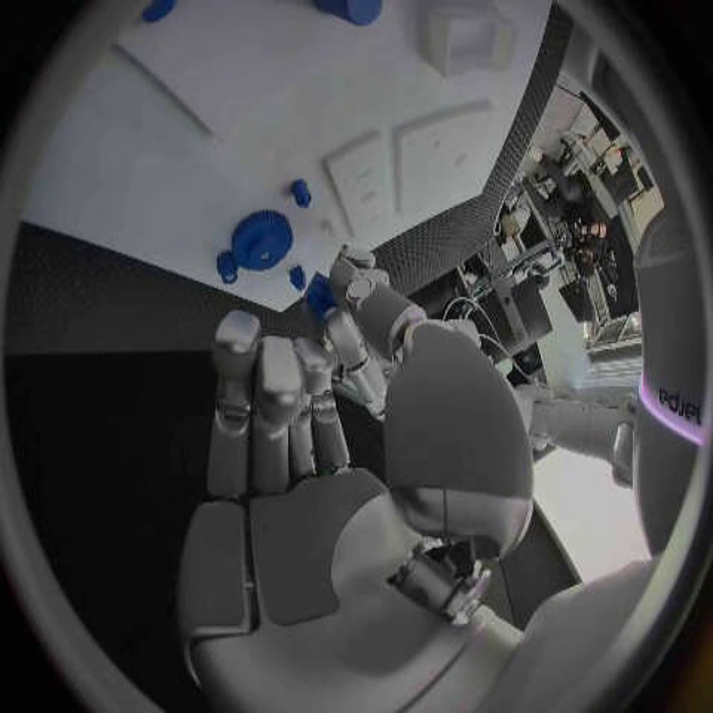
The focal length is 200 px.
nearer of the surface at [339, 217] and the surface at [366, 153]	surface at [366, 153]
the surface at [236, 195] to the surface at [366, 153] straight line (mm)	108
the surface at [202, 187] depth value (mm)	100
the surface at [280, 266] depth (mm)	233
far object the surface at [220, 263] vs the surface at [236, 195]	surface at [220, 263]
